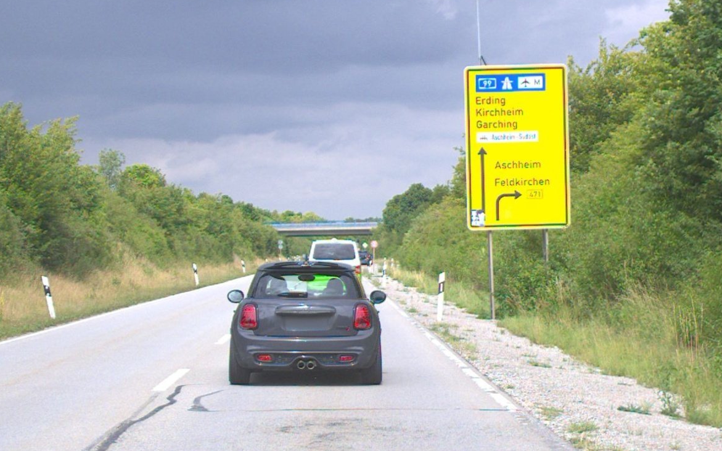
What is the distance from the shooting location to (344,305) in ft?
74.6

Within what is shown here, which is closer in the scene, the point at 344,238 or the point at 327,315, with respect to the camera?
the point at 327,315

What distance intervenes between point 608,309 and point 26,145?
34.0 m

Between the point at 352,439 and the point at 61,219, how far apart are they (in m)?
58.1

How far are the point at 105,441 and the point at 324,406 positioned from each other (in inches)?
160

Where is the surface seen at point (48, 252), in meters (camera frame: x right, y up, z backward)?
(-10.51, -0.91, -70.96)

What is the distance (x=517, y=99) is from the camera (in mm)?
49589

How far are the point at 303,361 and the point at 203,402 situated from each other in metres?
2.11

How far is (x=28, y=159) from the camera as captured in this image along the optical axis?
2896 inches

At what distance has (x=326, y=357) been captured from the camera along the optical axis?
22637mm

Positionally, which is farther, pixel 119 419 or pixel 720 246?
pixel 720 246

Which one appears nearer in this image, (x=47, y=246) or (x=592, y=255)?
(x=592, y=255)

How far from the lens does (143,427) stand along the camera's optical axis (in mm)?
18387

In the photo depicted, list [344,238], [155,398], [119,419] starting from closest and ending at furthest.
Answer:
1. [119,419]
2. [155,398]
3. [344,238]

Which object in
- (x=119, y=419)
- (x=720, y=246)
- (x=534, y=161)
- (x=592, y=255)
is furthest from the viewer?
(x=534, y=161)

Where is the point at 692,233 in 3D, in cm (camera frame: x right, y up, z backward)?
(597, -14, -3813)

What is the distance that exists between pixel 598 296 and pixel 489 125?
5.11 metres

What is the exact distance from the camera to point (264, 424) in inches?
721

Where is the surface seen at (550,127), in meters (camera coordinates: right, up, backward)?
(4.43, 2.27, -49.53)

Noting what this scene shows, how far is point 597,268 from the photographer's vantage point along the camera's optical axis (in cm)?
4338

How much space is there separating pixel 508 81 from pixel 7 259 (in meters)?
18.7

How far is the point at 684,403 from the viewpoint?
2269 centimetres

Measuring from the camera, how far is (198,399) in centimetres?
2167
